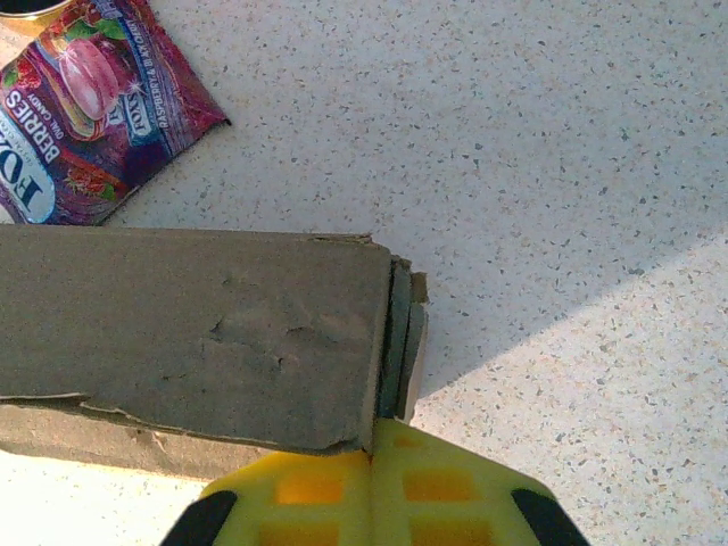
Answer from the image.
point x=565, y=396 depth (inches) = 9.3
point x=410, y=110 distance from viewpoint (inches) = 10.4
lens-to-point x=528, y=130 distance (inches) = 9.9
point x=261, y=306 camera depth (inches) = 3.5
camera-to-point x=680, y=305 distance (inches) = 9.0
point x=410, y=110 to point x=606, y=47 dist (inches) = 4.5
